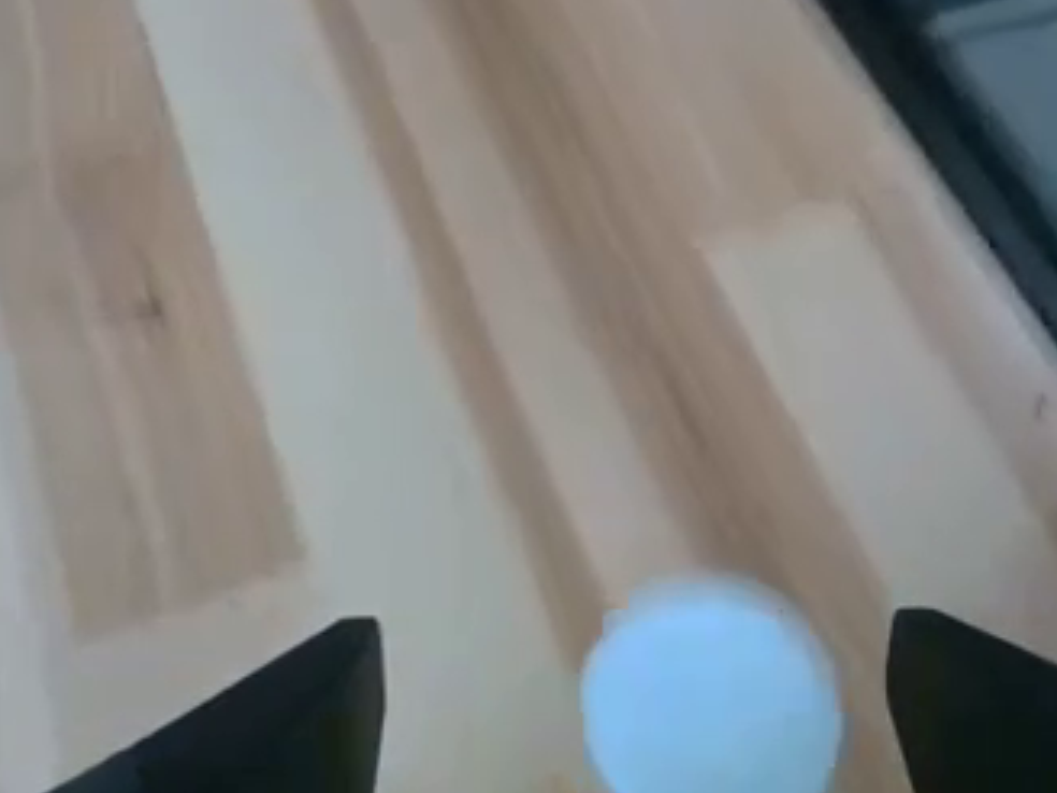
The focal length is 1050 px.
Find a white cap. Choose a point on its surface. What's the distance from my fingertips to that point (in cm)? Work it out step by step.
Where the fingertips would meet: at (631, 662), depth ≈ 11.0 cm
White cap: at (707, 675), depth ≈ 10.9 cm
Ahead = object depth − fingertip depth = 10.9 − 11.0 = -0.1 cm
Right of the fingertips ≈ 0.8 cm
Down from the fingertips ≈ 0.1 cm
Distance = √(ahead² + right² + down²) = √((-0.1)² + 0.8² + 0.1²) = 0.8 cm
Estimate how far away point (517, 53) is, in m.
0.23
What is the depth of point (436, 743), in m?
0.17
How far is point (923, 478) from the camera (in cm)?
18.9
